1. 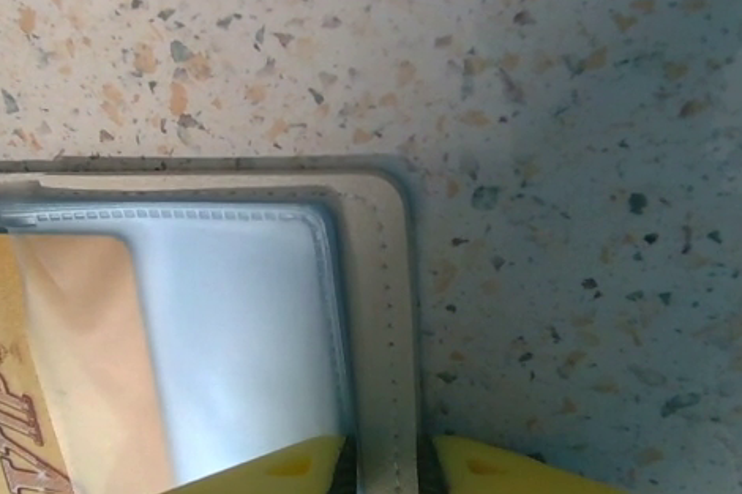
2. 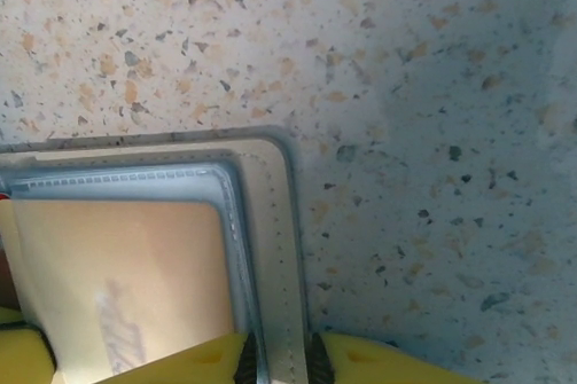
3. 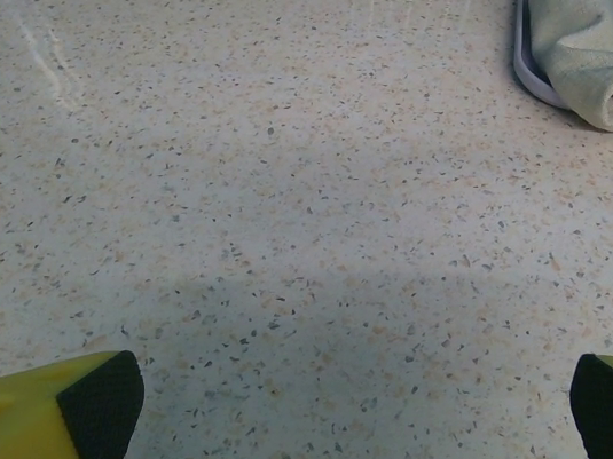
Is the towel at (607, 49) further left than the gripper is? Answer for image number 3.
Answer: no
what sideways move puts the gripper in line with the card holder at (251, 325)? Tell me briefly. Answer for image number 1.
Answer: 0.8 in to the left.
